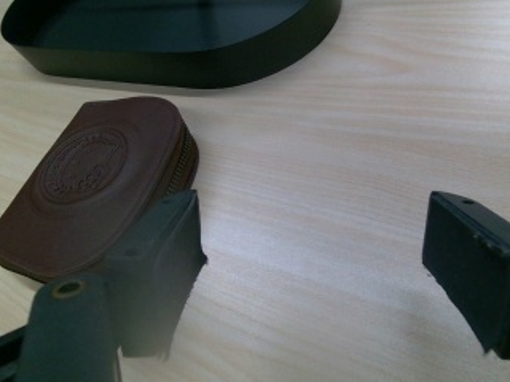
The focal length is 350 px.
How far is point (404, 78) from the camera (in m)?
0.193
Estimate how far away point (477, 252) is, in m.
0.075
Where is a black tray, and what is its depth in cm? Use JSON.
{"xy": [161, 35], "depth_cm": 27.6}
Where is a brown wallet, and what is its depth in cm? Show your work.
Pixel: (118, 161)
Edge pixels: (0, 263), (177, 110)
Apparent size = sqrt((177 - 0)^2 + (263 - 110)^2) = 234 px
Physical size: about 11.0 cm
Depth = focal length * physical size / apparent size = 350 * 11.0 / 234 = 16.5 cm
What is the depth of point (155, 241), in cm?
7.4
